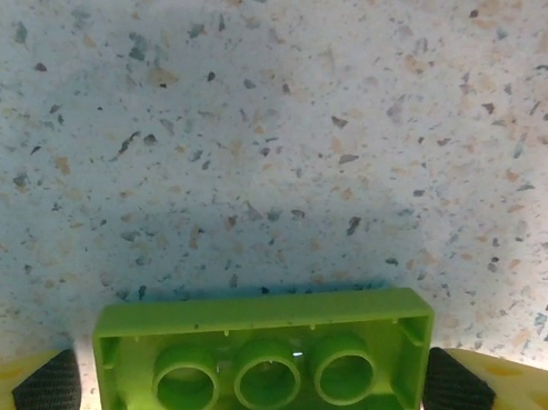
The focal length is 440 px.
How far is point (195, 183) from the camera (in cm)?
8.5
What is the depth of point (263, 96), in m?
0.081
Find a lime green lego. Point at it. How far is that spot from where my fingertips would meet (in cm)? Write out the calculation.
Where the fingertips would meet: at (250, 371), depth ≈ 9.3 cm
Lime green lego: at (262, 389), depth ≈ 9.1 cm
Ahead = object depth - fingertip depth = 9.1 - 9.3 = -0.2 cm
Right of the fingertips ≈ 0.3 cm
Down from the fingertips ≈ 0.3 cm
Straight-line distance = √(ahead² + right² + down²) = √((-0.2)² + 0.3² + 0.3²) = 0.5 cm
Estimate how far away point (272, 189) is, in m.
0.087
